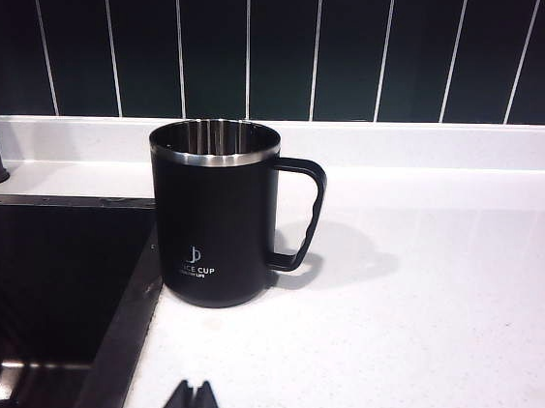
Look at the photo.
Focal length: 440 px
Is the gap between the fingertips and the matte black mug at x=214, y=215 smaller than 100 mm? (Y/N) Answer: N
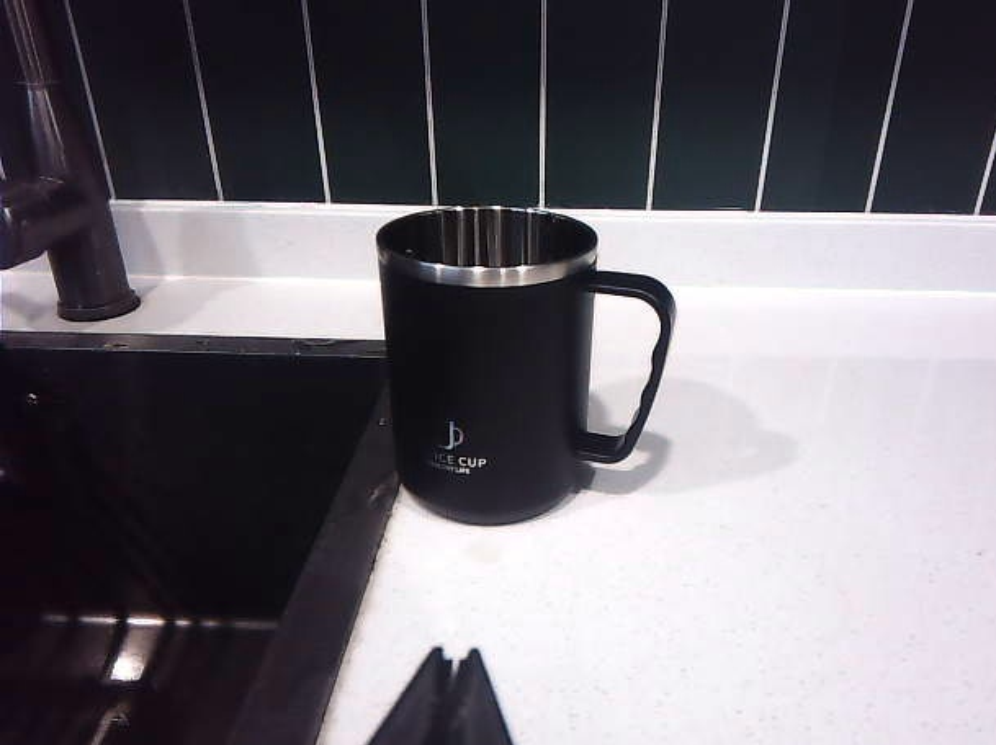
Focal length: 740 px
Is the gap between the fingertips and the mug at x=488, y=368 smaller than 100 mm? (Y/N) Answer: N
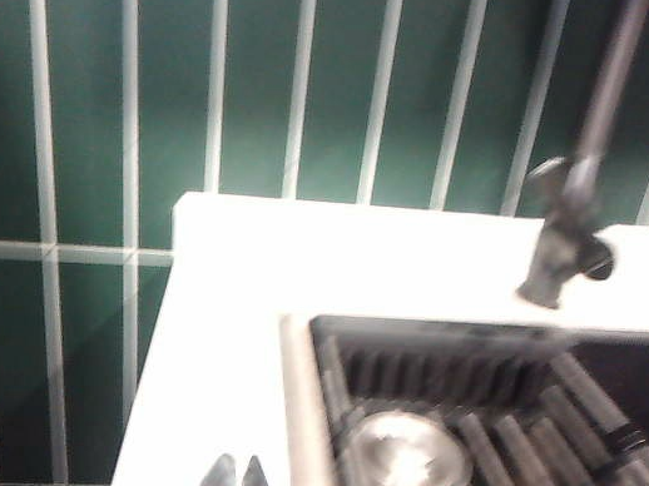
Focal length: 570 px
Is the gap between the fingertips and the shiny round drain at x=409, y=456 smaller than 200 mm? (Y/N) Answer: N
